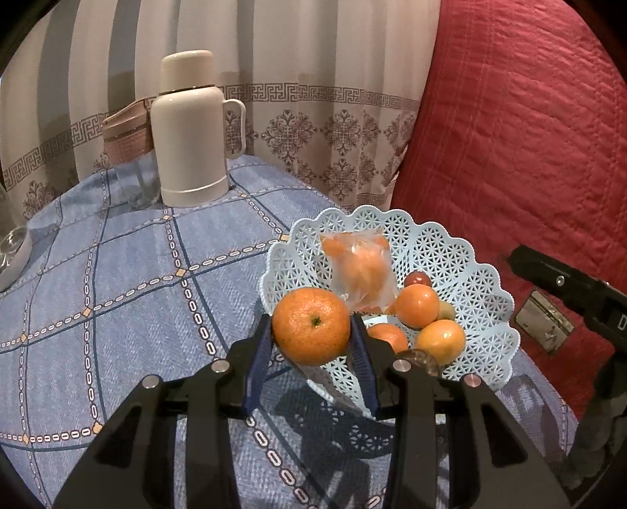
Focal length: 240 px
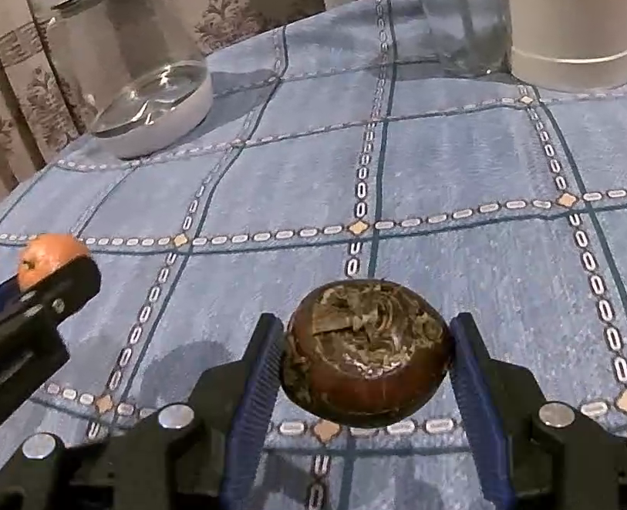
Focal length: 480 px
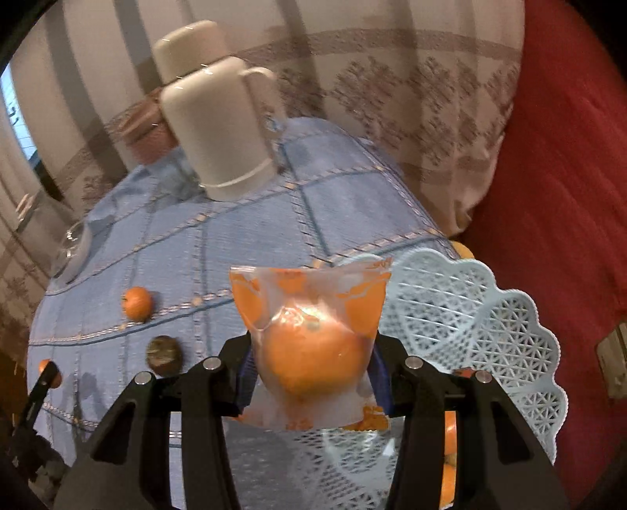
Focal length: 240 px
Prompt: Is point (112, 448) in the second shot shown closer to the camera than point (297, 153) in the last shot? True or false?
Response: True

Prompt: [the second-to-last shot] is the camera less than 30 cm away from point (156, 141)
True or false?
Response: False

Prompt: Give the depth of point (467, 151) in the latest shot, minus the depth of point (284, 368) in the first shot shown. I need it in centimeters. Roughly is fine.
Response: 42 cm

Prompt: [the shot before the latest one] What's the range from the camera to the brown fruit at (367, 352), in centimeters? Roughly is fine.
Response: 11 cm

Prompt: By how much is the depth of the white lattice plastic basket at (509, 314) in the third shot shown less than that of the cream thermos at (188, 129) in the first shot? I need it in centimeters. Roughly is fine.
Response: 15 cm

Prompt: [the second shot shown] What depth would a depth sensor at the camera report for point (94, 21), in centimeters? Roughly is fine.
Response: 40 cm

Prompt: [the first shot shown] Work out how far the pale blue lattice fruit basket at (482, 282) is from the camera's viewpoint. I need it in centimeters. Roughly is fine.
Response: 20 cm

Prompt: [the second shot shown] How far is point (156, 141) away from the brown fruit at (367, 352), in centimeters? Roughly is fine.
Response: 42 cm

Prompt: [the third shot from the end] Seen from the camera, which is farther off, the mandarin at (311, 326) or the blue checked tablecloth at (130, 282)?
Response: The blue checked tablecloth

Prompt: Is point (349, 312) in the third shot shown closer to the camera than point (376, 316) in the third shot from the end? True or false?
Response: True

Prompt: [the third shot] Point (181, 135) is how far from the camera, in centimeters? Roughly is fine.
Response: 25 cm

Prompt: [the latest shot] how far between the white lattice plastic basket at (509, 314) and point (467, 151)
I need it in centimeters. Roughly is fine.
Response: 70 cm

